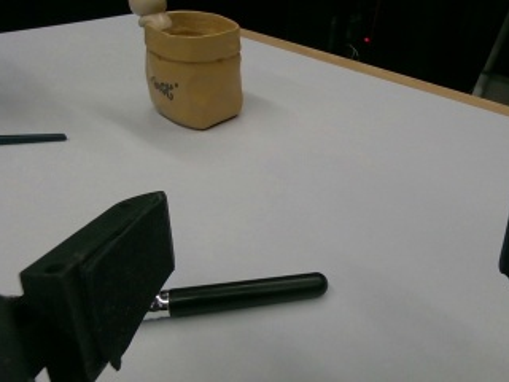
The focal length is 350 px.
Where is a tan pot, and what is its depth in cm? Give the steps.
Pixel: (194, 80)
Edge pixels: (146, 71), (239, 67)
Size in pixels = sqrt((239 - 146)^2 + (71 - 67)^2) = 93 px
True size: about 7.5 cm
Distance from the camera = focal length * true size / size in pixels = 350 * 7.5 / 93 = 28.2 cm
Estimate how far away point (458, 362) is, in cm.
15.2
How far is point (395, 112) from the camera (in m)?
0.354
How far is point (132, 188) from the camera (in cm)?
22.7
